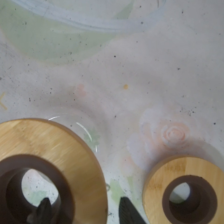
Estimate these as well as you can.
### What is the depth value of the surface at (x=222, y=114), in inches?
About 9.0 in.

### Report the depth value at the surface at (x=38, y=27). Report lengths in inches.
Somewhere near 8.0 in.

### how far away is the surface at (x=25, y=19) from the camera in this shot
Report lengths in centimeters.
It's 20.2 cm away.

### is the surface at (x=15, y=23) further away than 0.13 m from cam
Yes

